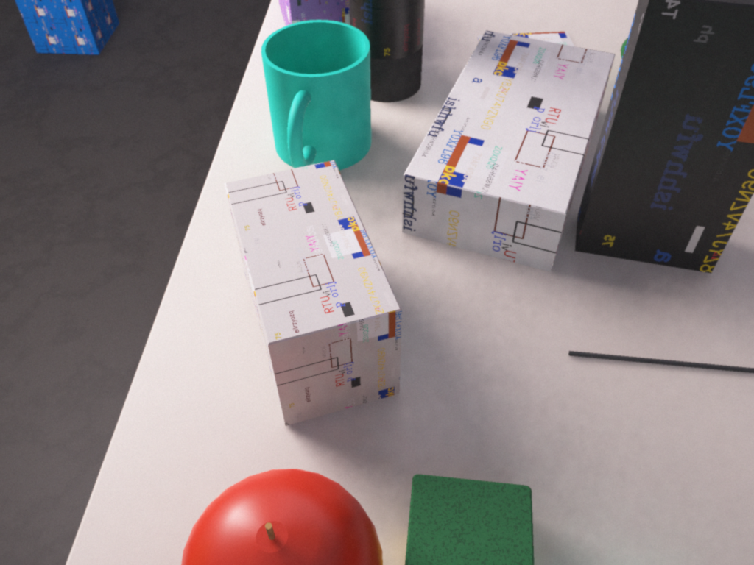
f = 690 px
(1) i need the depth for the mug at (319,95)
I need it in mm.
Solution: 468
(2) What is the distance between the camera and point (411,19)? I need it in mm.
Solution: 530
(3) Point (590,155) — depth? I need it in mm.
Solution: 530
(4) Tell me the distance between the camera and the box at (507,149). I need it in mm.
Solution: 451
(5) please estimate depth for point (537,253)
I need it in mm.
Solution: 441
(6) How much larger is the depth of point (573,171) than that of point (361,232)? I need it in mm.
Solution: 68
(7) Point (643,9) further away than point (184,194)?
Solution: No
